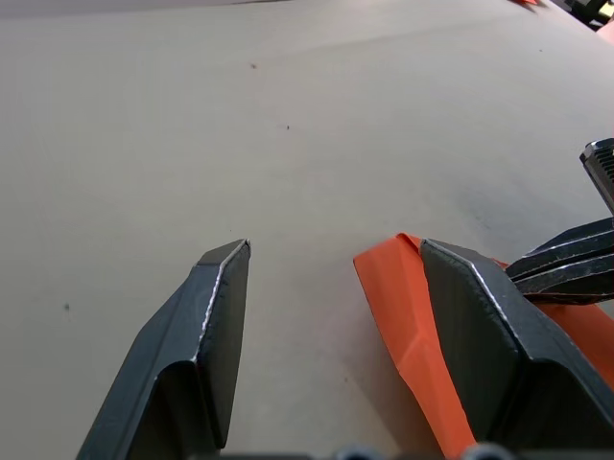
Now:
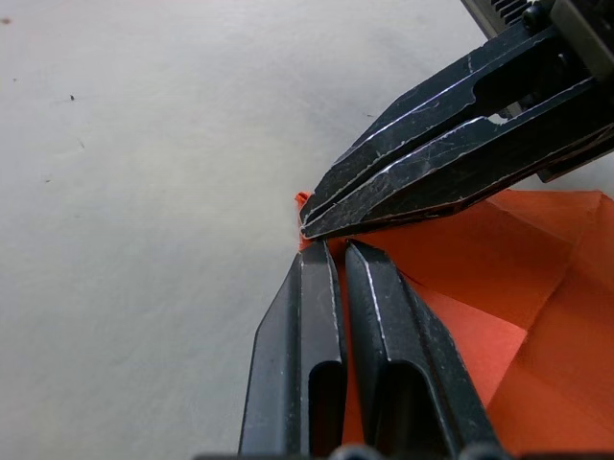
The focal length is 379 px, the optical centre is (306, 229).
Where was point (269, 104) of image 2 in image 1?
[406, 185]
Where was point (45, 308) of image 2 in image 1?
[274, 254]
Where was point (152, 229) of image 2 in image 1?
[334, 233]
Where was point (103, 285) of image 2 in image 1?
[306, 254]
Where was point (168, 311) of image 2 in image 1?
[340, 283]
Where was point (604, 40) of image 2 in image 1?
out of view
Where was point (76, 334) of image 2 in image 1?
[290, 275]
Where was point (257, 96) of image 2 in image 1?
[399, 178]
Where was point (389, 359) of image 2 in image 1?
on the gripper
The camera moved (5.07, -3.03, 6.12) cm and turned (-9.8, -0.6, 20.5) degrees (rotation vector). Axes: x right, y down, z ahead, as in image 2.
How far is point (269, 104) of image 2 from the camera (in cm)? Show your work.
Match in image 1: (406, 185)
Lens distortion: small
Without the rotation = (406, 185) rotated by (9.8, 0.6, -20.5) degrees = (380, 83)
Disparity in x = 380 - 269 = 111 px
Pixels from centre = 380 - 306 = 74 px
Depth = (focal length * move right - pixels from centre * move ahead) / disparity = (379 * 5.07 - 74 * 6.12) / 111 = (1921.53 - 452.88) / 111 = 1468.65 / 111 = 13.2 cm
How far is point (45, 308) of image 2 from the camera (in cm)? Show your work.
Match in image 1: (274, 254)
Lens distortion: small
Without the rotation = (274, 254) rotated by (9.8, 0.6, -20.5) degrees = (277, 199)
Disparity in x = 277 - 45 = 232 px
Pixels from centre = 277 - 306 = -29 px
Depth = (focal length * move right - pixels from centre * move ahead) / disparity = (379 * 5.07 - (-29) * 6.12) / 232 = (1921.53 - (-177.48)) / 232 = 2099.01 / 232 = 9.0 cm
